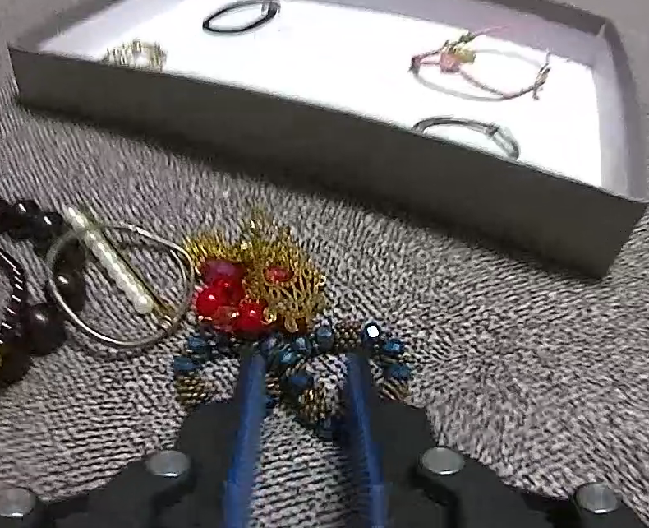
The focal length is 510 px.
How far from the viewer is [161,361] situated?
130 mm

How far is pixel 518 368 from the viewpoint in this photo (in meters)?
0.130

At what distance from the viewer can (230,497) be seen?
0.069 m

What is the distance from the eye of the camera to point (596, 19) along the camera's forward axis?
246 millimetres

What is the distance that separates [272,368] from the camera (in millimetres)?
127

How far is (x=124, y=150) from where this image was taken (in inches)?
7.56

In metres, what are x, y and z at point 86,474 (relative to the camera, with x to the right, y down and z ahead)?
(-0.057, 0.052, 0.106)

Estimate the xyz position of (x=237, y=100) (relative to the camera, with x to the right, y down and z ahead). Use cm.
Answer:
(-3.0, -5.6, 16.6)

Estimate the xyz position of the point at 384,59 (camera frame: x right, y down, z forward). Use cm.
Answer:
(3.3, -10.9, 25.6)

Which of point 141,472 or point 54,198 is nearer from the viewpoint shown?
point 141,472

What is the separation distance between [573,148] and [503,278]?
0.096 m

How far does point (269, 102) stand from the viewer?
161 millimetres

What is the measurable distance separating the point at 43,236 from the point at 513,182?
153 millimetres

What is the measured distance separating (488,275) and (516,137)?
0.290ft

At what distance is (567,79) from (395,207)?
0.164 m

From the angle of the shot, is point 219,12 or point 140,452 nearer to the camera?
point 140,452

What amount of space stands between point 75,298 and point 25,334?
0.019 meters

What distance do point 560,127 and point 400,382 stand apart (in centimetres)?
16.1

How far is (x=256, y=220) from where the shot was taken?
0.168 m

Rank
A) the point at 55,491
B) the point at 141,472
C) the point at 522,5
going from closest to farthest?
1. the point at 141,472
2. the point at 55,491
3. the point at 522,5

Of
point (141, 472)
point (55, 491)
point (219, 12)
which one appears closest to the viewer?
point (141, 472)

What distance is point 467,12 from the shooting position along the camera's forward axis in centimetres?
27.9
